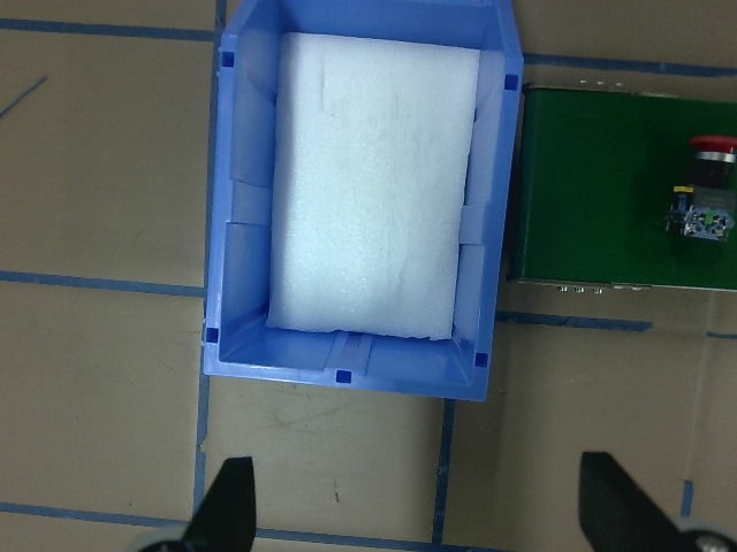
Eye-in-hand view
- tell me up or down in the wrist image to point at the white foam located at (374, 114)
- Up.
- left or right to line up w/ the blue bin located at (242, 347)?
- Left.
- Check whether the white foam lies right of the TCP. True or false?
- False.
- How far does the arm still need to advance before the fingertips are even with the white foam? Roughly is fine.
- 325 mm.
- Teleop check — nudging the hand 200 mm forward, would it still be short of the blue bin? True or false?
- True.
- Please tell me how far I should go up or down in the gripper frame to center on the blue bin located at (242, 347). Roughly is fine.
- 26 mm down.
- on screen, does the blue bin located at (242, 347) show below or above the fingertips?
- Above.
